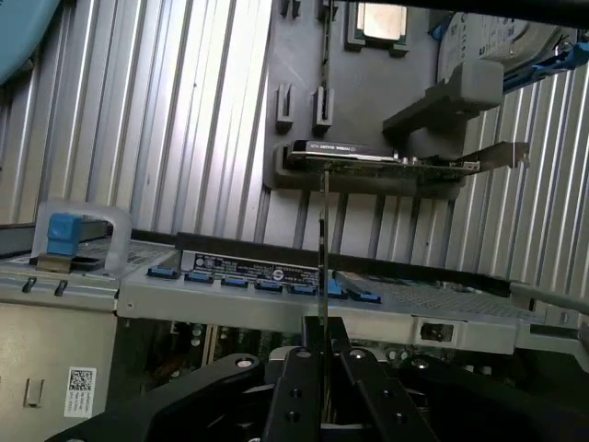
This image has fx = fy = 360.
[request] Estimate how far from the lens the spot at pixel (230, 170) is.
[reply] Approx. 35.1 centimetres.
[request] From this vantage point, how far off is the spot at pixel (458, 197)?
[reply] Approx. 38.9 centimetres.
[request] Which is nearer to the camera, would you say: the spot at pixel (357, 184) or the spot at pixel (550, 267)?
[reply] The spot at pixel (357, 184).
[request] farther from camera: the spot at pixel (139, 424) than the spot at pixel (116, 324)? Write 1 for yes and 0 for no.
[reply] 0
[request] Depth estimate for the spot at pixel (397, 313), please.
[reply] Approx. 20.3 centimetres.
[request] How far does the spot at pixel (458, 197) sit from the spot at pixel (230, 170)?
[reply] Approx. 24.3 centimetres.
